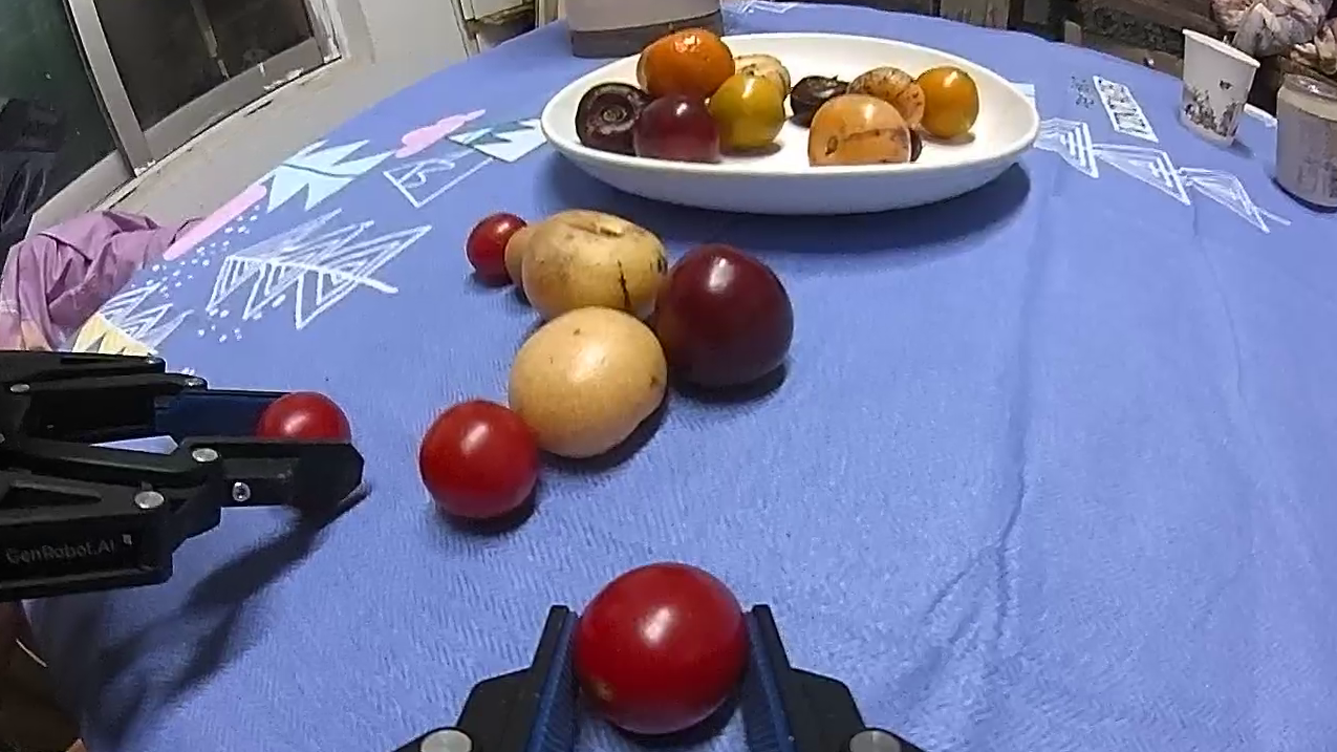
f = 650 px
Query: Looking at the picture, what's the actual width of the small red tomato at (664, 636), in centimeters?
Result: 2.8 centimeters
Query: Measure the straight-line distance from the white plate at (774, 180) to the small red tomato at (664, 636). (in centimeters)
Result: 17.5 centimeters
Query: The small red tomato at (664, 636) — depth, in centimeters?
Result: 10.3 centimeters
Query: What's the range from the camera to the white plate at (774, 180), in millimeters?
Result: 212 millimeters
